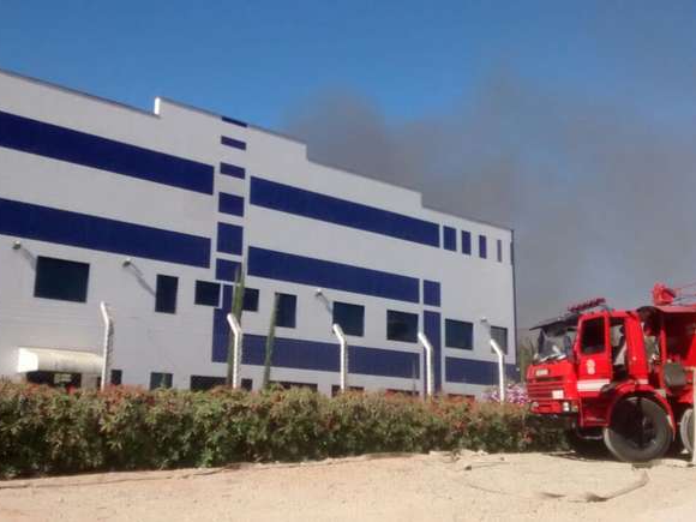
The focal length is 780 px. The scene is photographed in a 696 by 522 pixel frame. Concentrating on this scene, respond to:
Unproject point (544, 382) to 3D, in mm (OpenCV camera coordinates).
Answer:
(4030, 2490, 16082)

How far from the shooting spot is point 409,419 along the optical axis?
15.8 meters

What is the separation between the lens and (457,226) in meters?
40.7

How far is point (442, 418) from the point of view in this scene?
16322 millimetres

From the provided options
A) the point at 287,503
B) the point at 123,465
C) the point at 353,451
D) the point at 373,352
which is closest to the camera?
the point at 287,503

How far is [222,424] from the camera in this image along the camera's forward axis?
13460 mm

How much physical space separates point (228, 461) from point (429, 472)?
136 inches

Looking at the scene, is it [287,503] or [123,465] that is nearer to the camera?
[287,503]

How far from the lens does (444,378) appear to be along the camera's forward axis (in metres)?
37.7

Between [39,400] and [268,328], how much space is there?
19.2 meters

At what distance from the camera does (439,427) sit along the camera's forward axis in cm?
1623

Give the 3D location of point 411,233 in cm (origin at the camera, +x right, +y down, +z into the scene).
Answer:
(307, -135, 3821)

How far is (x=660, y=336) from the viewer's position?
16.1 m

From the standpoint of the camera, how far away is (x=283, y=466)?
44.4 feet

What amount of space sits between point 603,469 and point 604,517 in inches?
182

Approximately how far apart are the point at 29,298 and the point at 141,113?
314 inches

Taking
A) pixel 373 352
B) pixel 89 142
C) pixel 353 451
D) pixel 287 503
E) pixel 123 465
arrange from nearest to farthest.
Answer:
pixel 287 503, pixel 123 465, pixel 353 451, pixel 89 142, pixel 373 352

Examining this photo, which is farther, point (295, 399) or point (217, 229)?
point (217, 229)

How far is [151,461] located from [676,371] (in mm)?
10098

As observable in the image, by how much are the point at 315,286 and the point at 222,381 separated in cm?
610

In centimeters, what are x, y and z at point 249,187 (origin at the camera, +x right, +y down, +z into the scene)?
(-402, -297, 3182)

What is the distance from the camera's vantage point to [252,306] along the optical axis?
3090cm

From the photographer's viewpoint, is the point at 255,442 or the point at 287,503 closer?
the point at 287,503
